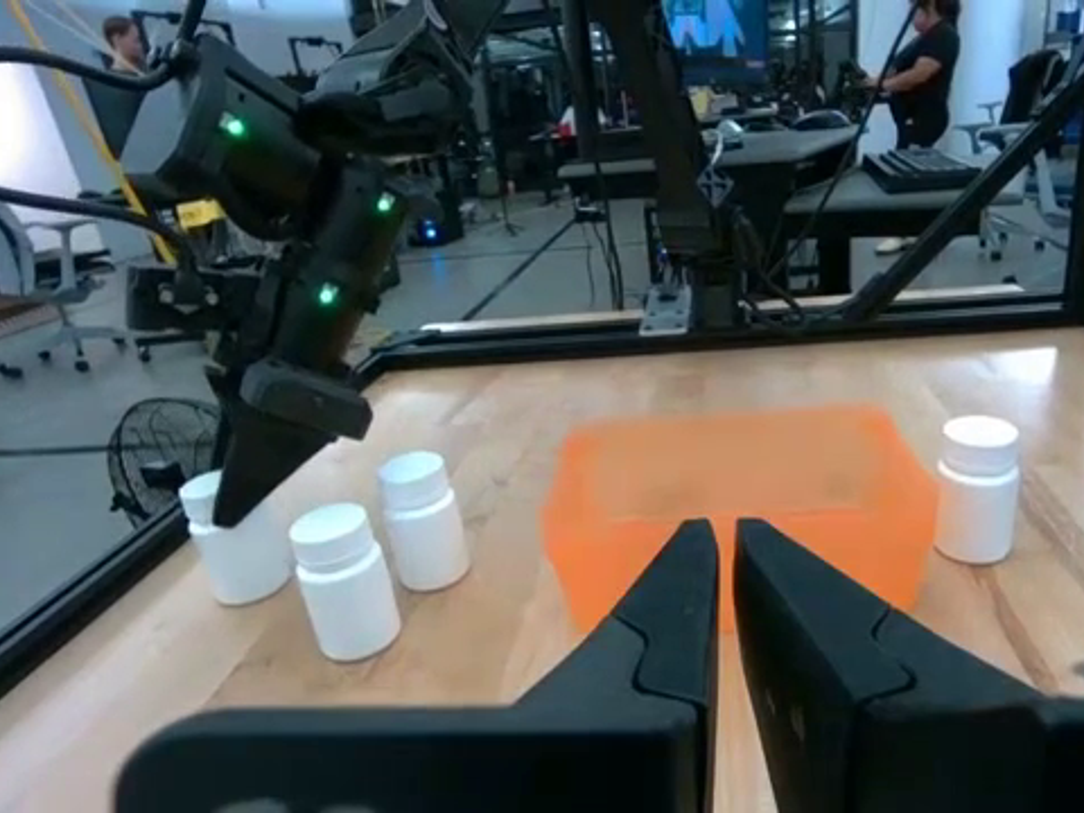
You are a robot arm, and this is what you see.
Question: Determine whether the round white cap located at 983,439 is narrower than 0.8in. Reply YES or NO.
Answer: NO

